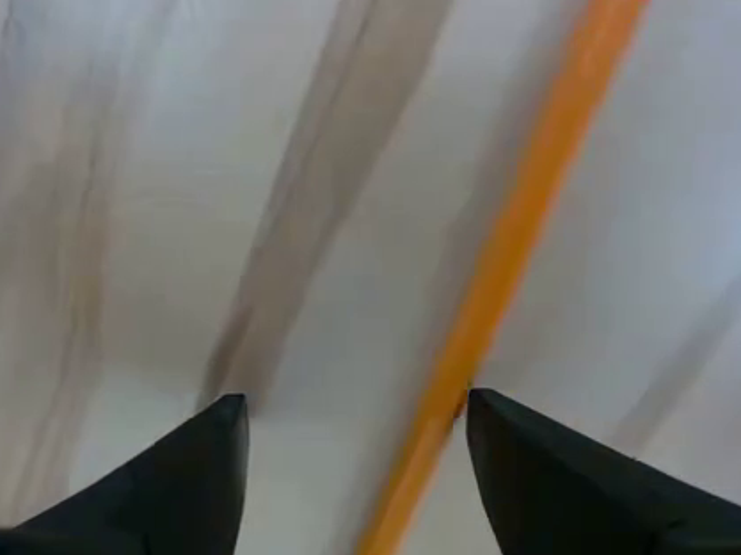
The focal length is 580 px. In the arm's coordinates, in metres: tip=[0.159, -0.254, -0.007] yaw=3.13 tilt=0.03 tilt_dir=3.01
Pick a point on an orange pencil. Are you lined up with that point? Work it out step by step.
Orange pencil: pixel (509, 223)
Going straight down, the gripper lands at: (352, 401)
Error right in the image: about 0.028 m
Error up in the image: about 0.036 m
Image right, in the arm's axes = (cos(yaw), sin(yaw)) = (cos(3.13), sin(3.13)) = (-1.000, 0.012)
Image up, in the arm's axes = (-sin(yaw), cos(yaw)) = (-0.012, -1.000)
Move = error right * image right + error up * image up = 0.028 * (-1.000, 0.012) + 0.036 * (-0.012, -1.000) = (-0.028, -0.036) m
New position = tip + move = (0.159, -0.254) + (-0.028, -0.036) = (0.131, -0.290) m
Length of the move = sqrt((-0.028)^2 + (-0.036)^2) = 0.046 m
Lined up (within 0.02 m)? 0.046 >= 0.02, so no
